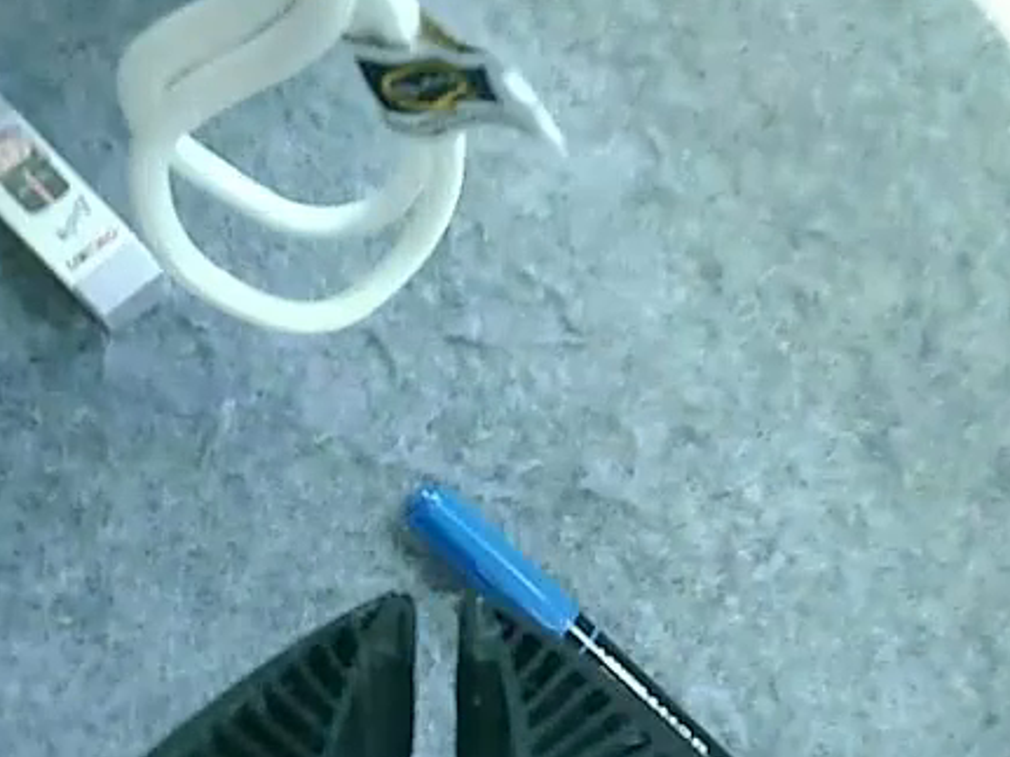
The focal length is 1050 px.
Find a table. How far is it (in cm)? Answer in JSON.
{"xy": [936, 446], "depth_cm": 24.8}
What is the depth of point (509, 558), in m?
0.210
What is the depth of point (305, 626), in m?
0.210
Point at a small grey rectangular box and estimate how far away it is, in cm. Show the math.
Pixel: (29, 186)
Endpoints: (2, 216), (63, 158)
Apparent span = √((63 − 2)² + (216 − 158)²) = 84 px
Actual span ≈ 1.6 cm
Distance = focal length × actual span ÷ apparent span = 1050 × 1.6 ÷ 84 = 20.0 cm
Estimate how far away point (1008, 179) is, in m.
0.270
